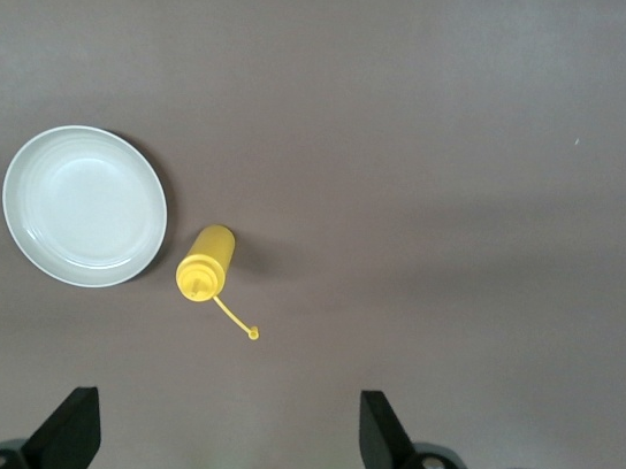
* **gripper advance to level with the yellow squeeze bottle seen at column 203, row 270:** 10 inches
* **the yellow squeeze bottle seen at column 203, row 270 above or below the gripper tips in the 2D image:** above
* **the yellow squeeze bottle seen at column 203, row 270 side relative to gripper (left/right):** left
